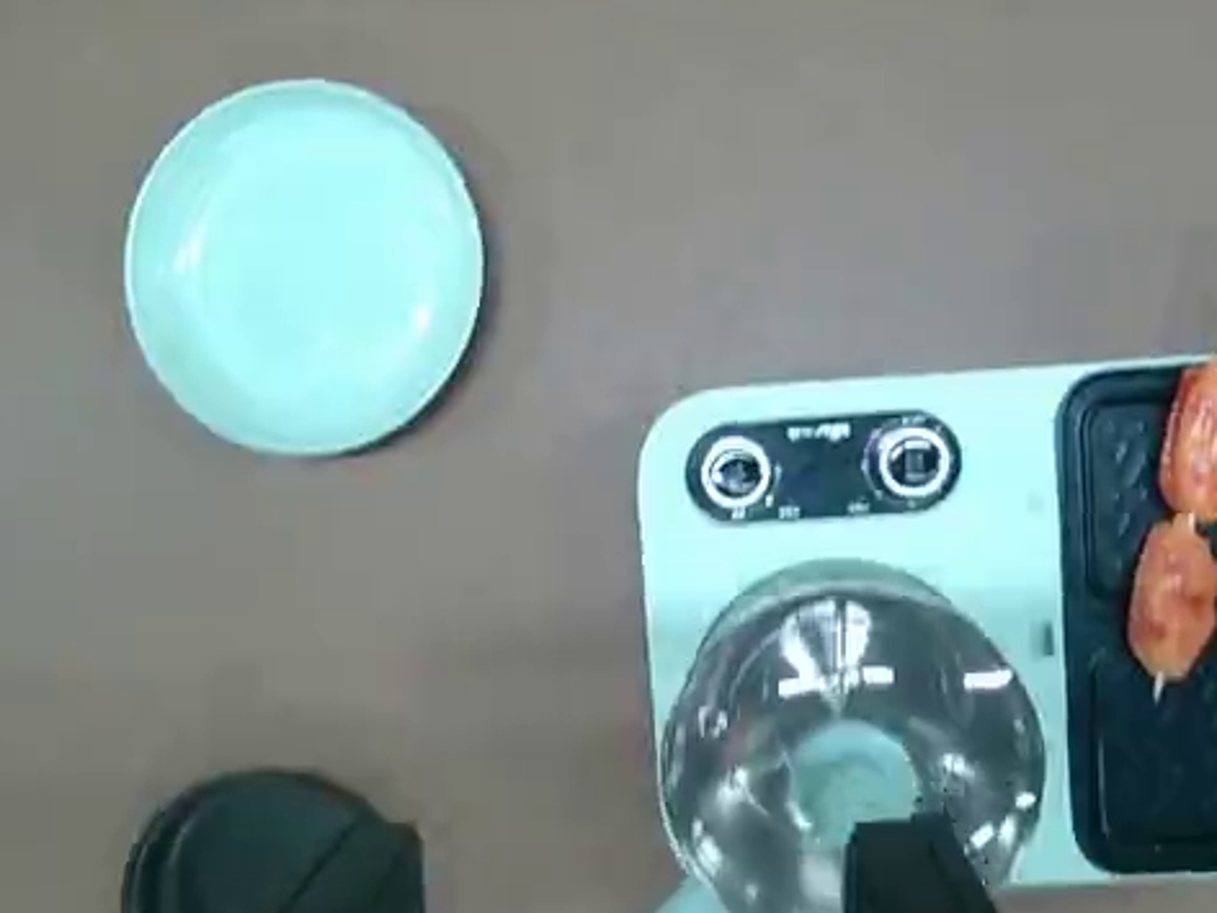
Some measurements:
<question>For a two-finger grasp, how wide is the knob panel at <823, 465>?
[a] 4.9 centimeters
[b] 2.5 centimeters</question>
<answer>a</answer>
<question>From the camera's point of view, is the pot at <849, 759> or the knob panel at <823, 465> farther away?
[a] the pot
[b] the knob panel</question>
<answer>b</answer>
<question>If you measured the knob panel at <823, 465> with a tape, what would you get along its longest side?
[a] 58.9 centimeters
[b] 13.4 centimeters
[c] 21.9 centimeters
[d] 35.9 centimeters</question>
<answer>b</answer>
